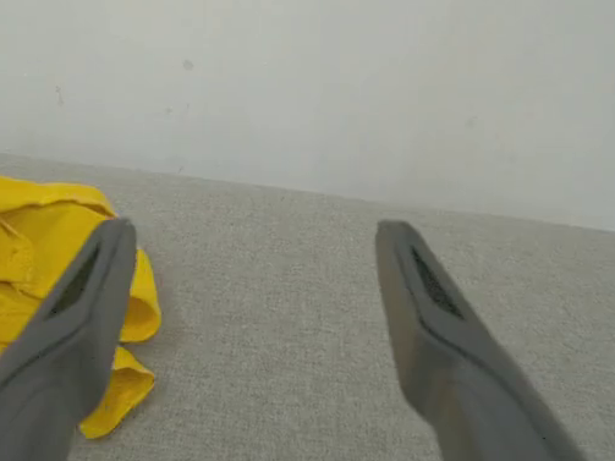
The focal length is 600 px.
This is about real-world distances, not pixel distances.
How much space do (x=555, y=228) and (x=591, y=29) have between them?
18.1cm

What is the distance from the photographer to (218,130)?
570mm

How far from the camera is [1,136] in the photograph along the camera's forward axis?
0.577m

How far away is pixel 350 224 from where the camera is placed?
420 millimetres

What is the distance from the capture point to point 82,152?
584mm

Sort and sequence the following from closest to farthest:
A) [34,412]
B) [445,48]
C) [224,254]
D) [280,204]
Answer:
[34,412]
[224,254]
[280,204]
[445,48]

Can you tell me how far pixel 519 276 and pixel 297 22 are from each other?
0.276 meters

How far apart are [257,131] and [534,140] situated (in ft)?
0.848

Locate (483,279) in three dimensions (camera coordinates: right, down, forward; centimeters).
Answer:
(10.5, 2.9, 38.0)

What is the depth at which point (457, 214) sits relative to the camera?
45.7cm

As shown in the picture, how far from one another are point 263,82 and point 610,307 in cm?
32.6

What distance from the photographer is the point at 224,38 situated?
517mm

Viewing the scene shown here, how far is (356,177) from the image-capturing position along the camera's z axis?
0.596 m

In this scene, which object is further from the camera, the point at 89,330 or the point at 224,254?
the point at 224,254

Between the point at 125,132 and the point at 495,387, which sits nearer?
the point at 495,387

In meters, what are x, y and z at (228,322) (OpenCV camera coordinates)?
(-0.040, 0.045, 0.303)

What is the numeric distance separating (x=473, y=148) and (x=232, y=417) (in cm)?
40.4

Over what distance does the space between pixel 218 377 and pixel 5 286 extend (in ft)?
0.319

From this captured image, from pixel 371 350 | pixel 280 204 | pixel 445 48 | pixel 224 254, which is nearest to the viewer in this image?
pixel 371 350

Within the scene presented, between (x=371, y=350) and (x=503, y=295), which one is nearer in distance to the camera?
(x=371, y=350)

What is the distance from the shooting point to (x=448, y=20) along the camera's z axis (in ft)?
1.663

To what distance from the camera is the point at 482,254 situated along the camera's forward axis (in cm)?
40.9

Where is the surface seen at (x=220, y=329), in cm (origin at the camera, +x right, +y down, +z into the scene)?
(-4.3, 4.8, 29.7)
